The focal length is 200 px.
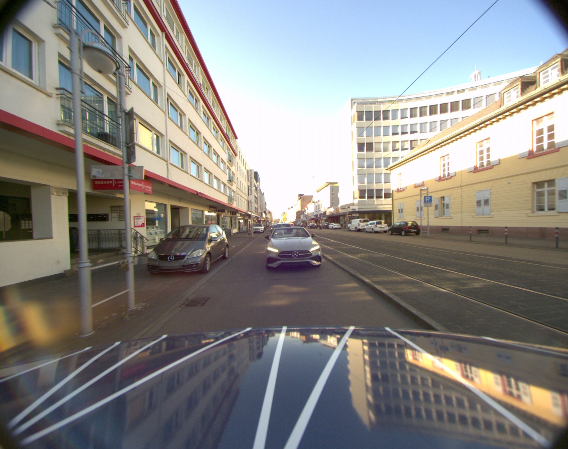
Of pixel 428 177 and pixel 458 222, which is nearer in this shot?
pixel 458 222

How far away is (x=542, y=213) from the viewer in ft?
41.6

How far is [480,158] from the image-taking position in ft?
54.5

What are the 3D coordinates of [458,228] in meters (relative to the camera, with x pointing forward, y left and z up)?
(18.36, -15.92, -0.20)

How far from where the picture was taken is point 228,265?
826cm

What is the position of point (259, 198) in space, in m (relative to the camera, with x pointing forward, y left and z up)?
(72.43, 9.34, 10.40)

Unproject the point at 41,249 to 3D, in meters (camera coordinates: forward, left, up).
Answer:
(5.38, 6.58, -0.61)

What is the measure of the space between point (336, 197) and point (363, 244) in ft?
165

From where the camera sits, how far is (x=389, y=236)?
65.4ft

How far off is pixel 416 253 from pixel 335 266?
4.92 metres

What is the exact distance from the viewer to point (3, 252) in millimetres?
4631

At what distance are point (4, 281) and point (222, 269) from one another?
5.05 metres

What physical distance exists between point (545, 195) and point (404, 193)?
44.7 ft

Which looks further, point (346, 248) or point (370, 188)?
point (370, 188)

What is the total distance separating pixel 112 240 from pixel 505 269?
1429cm

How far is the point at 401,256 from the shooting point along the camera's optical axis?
8252mm

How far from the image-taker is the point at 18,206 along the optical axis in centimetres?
840

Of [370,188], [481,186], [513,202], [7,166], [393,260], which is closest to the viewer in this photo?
[7,166]

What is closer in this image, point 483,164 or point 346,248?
point 346,248

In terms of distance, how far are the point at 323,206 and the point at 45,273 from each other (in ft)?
224

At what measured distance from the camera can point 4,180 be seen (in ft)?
15.3

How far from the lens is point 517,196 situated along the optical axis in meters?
13.8

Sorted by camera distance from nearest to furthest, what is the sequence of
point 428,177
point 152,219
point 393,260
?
point 393,260, point 152,219, point 428,177
